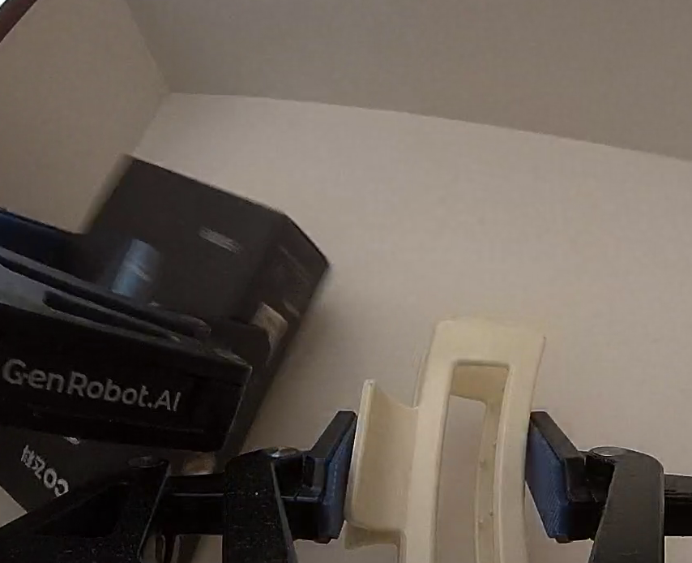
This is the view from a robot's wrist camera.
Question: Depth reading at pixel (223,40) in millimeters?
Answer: 264

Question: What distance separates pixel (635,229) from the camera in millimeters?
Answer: 221

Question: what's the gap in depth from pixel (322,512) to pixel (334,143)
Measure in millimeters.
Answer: 176

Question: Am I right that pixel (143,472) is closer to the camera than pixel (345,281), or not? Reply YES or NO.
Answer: YES

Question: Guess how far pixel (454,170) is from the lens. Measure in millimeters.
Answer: 251

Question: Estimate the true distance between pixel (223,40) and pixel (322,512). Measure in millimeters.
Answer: 232

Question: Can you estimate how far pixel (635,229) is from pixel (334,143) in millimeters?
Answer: 137

